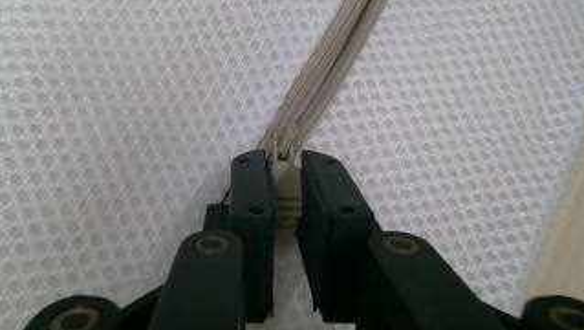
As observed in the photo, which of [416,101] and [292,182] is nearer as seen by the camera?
[292,182]

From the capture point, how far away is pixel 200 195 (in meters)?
0.112

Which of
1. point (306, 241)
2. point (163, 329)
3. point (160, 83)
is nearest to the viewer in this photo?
point (163, 329)

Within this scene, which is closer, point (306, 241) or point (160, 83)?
point (306, 241)

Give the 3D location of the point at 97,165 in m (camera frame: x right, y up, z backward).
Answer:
(-0.055, 0.000, -0.109)

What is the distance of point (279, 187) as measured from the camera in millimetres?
100

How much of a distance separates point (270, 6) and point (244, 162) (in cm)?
5.9

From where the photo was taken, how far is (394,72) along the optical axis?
0.421 feet

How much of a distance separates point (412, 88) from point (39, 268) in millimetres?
121

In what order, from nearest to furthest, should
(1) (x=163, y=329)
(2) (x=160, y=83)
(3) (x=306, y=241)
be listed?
(1) (x=163, y=329), (3) (x=306, y=241), (2) (x=160, y=83)

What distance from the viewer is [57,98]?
11.1 cm

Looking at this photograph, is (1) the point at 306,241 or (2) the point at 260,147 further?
(2) the point at 260,147

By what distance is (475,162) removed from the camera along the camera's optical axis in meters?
0.127

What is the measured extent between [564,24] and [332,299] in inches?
5.03

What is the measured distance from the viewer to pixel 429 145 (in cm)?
12.6

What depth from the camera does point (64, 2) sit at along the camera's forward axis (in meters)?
0.116

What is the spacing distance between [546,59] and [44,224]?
16.3cm

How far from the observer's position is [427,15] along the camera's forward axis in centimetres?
13.4

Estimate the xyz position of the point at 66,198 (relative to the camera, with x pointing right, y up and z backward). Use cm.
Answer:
(-6.3, -0.9, -10.5)

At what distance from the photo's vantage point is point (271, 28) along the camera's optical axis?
12.5 centimetres

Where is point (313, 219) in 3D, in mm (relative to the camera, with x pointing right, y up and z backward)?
(4, -11, -83)

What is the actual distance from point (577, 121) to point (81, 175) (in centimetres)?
15.4

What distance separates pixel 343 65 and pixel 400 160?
0.034 metres
